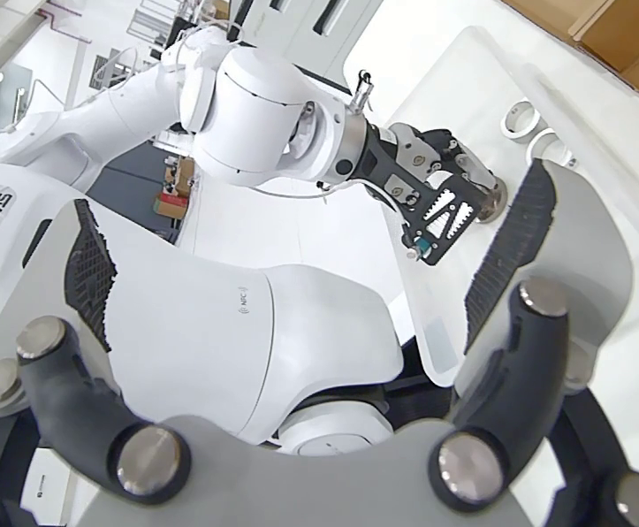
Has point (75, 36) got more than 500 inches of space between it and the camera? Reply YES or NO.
NO
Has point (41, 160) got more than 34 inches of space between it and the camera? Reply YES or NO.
NO
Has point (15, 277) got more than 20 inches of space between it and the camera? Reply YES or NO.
NO
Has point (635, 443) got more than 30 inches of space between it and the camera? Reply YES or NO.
NO
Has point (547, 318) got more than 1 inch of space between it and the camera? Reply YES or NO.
YES
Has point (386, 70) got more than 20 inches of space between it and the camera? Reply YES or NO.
YES
